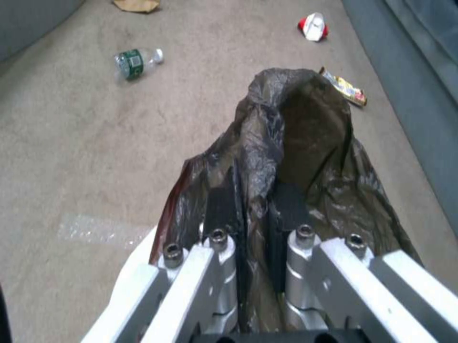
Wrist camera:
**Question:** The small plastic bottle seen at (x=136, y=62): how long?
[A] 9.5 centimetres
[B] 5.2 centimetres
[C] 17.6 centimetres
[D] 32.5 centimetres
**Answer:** [C]

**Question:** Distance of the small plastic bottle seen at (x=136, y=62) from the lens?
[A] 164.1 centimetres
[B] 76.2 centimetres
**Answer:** [B]

